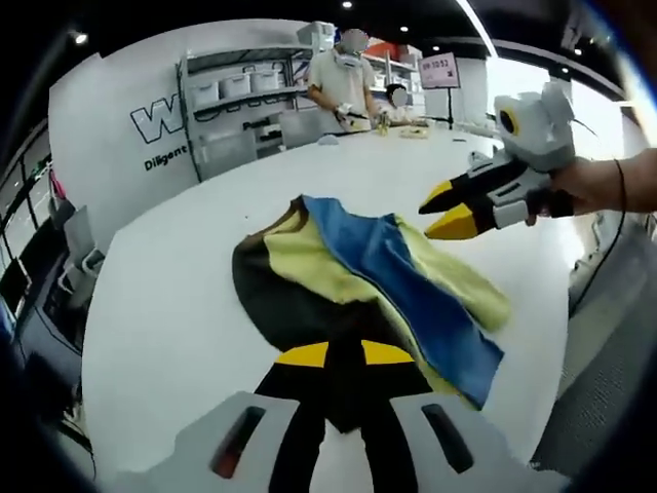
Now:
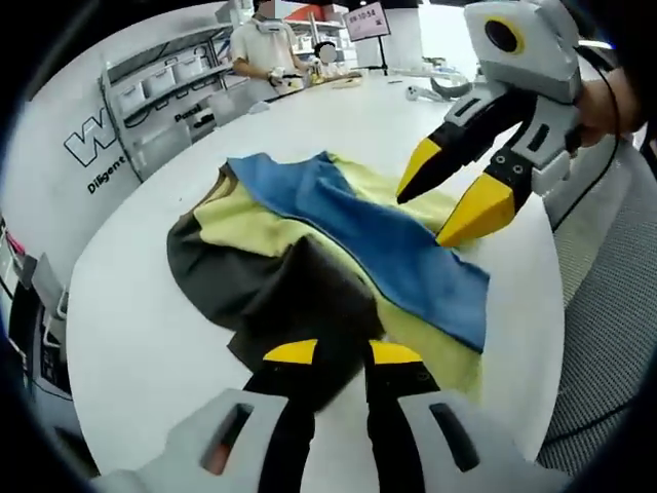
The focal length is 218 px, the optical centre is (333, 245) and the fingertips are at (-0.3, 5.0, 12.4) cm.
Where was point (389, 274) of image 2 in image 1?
[430, 341]
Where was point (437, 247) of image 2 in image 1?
[469, 326]
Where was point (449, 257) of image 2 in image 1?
[476, 334]
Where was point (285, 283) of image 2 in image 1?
[351, 334]
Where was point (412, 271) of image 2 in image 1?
[446, 342]
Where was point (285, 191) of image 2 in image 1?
[354, 245]
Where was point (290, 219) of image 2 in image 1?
[358, 276]
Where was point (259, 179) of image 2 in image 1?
[330, 225]
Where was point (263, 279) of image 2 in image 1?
[328, 324]
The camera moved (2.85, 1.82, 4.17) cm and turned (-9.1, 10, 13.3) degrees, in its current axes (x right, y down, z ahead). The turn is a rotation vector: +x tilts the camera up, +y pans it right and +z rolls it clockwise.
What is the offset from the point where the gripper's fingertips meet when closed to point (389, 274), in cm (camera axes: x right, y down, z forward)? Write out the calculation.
Match in image 1: (430, 341)
Lens distortion: too large to triangulate
Estimated depth ≈ 14.0 cm
Right of the camera = (x − centre x) × depth / focal length = (389 − 333) × 14.0 / 218 = 3.6 cm
Down from the camera = (y − centre y) × depth / focal length = (274 − 245) × 14.0 / 218 = 1.9 cm
Offset = (right, down, depth) − fingertips = (3.6, 1.9, 14.0) − (-0.3, 5.0, 12.4) = (3.9, -3.1, 1.6) cm
Between the fingers? no
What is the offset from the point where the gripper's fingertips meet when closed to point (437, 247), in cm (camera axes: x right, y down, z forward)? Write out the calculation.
Match in image 1: (469, 326)
Lens distortion: too large to triangulate
Estimated depth ≈ 14.3 cm
Right of the camera ≈ 7.4 cm
Down from the camera ≈ 0.1 cm
Offset = (right, down, depth) − fingertips = (7.4, 0.1, 14.3) − (-0.3, 5.0, 12.4) = (7.7, -4.9, 1.9) cm
Between the fingers? no
